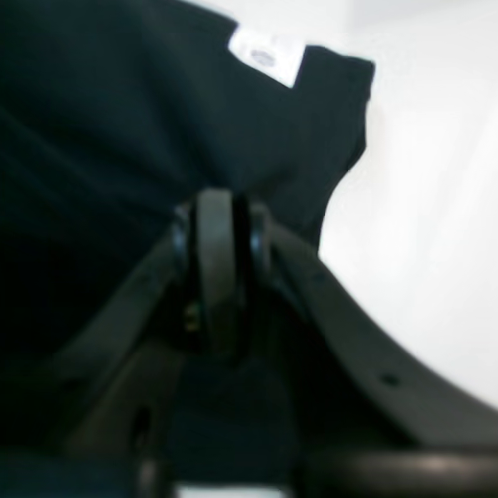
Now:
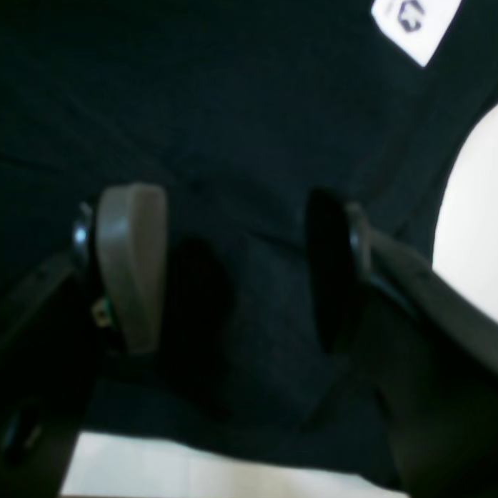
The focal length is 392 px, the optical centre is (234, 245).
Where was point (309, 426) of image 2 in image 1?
[217, 451]
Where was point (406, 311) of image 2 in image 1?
on the gripper
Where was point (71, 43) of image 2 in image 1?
out of view
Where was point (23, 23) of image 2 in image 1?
out of view
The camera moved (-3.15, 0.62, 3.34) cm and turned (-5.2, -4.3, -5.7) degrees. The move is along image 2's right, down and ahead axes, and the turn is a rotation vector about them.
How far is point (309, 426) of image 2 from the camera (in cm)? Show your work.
Match in image 1: (217, 451)
Lens distortion: small
With the camera's turn undone = (217, 451) rotated by (5.2, 4.3, 5.7) degrees = (229, 406)
Parallax in x = 229 - 309 = -80 px
Pixels from centre = 229 - 234 = -5 px
Depth = (focal length * move right - pixels from centre * move ahead) / parallax = (392 * (-3.15) - (-5) * 3.34) / (-80) = (-1234.8 - (-16.7)) / (-80) = -1218.1 / (-80) = 15.2 cm
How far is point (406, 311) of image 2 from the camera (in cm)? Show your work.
Match in image 1: it moves with the camera, so can't triangulate
Depth by eye ~ 7.0 cm
